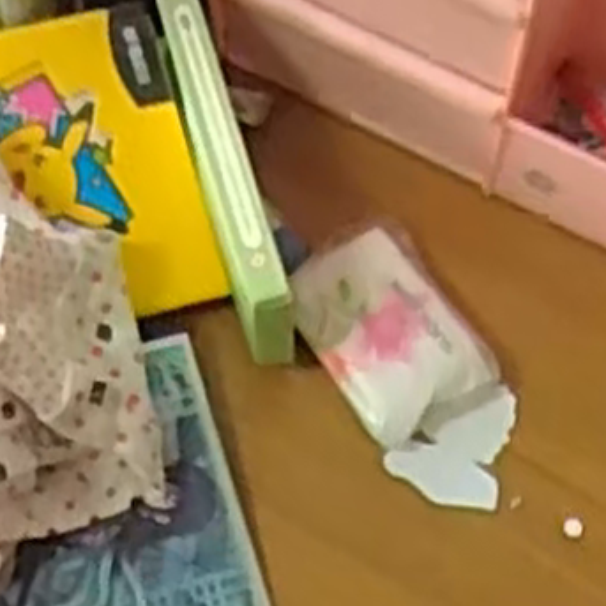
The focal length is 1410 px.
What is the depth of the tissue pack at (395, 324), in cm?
58.6
